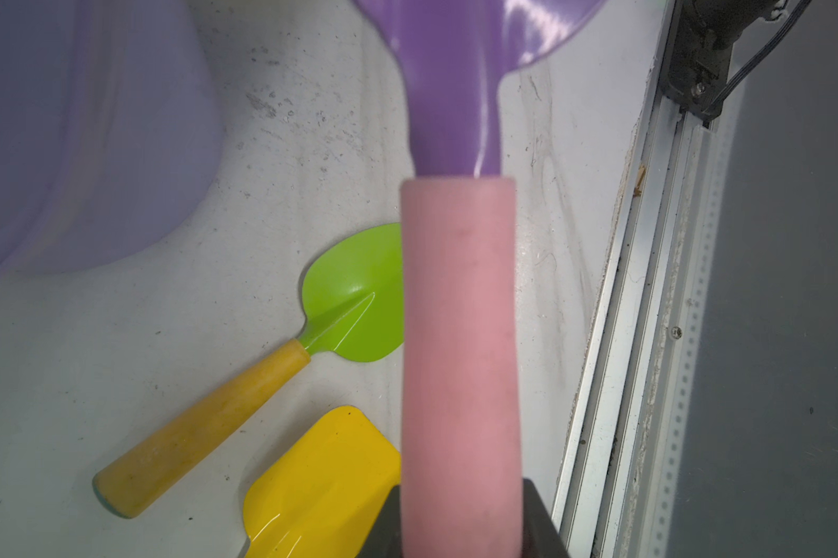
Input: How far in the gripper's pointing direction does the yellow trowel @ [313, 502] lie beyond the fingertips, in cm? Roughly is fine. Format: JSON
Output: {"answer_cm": 7}
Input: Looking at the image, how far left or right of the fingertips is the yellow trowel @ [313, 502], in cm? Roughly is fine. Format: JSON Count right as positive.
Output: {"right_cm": -7}
